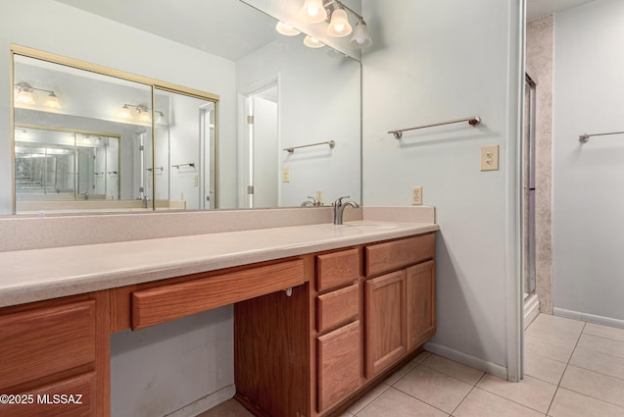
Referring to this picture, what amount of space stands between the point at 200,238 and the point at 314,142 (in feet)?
3.46

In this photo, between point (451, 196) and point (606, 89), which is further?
point (606, 89)

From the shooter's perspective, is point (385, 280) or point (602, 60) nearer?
point (385, 280)

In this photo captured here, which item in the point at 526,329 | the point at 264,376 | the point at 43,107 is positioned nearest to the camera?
the point at 43,107

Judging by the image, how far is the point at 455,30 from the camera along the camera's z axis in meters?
1.75

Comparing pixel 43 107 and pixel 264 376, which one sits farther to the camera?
pixel 264 376

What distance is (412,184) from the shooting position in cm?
192

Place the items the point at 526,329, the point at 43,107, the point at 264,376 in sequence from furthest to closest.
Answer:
1. the point at 526,329
2. the point at 264,376
3. the point at 43,107

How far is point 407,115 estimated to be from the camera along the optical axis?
6.33ft

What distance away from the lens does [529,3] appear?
2.31m

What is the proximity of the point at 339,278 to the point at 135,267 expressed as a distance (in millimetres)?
730

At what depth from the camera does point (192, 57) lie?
56.2 inches

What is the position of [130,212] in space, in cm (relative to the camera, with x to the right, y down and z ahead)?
(-71, 2, 122)

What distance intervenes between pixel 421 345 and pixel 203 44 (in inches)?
79.5

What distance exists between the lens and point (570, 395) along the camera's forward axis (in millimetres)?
1446

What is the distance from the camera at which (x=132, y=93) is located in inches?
49.5

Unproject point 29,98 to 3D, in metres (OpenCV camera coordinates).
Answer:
(-0.93, -0.36, 1.03)

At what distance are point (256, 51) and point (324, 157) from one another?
2.44 feet

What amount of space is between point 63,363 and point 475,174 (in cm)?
180

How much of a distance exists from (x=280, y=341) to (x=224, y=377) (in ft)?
1.49

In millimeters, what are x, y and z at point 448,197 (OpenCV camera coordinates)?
(775, -61, 1782)

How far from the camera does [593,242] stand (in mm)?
2316

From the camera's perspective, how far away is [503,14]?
5.20ft
